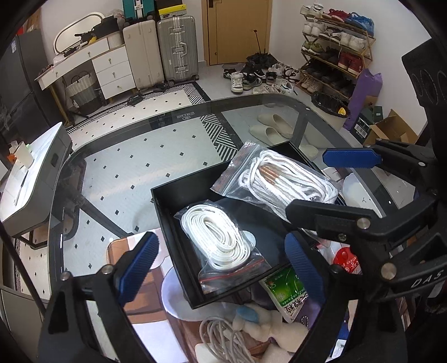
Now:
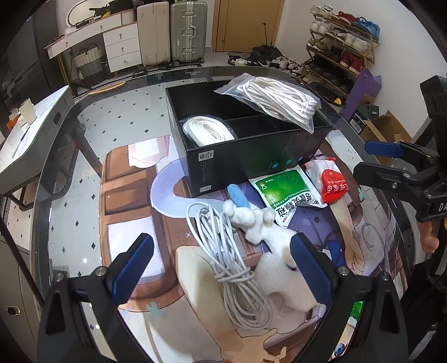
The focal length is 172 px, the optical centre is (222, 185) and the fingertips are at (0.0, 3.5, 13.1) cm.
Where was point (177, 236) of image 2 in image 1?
[194, 336]
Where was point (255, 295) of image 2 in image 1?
out of view
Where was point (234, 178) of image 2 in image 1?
[243, 281]
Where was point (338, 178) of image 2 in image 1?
[350, 257]
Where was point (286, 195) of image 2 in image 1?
[295, 291]
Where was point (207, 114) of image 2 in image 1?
[206, 198]
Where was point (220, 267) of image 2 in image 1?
out of view
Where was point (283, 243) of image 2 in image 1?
[289, 339]
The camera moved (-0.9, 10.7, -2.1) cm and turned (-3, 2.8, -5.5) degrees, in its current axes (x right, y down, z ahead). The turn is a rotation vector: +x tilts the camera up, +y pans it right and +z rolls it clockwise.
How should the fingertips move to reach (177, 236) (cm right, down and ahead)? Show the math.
Match in image 1: (194, 336)
Lens distortion: too large to triangulate
Depth ≈ 16.2 cm
Right of the camera ≈ -4.5 cm
Down from the camera ≈ 5.0 cm
Offset = (right, down, depth) - fingertips = (-4.5, 5.0, 16.2) - (0.0, 3.5, 13.1) = (-4.5, 1.5, 3.1) cm
Between the fingers? no
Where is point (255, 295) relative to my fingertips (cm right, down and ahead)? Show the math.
Match in image 1: out of view, so can't triangulate
Depth ≈ 11.4 cm
Right of the camera ≈ 2.6 cm
Down from the camera ≈ 8.7 cm
Offset = (right, down, depth) - fingertips = (2.6, 8.7, 11.4) - (0.0, 3.5, 13.1) = (2.6, 5.2, -1.7) cm
Between the fingers? no
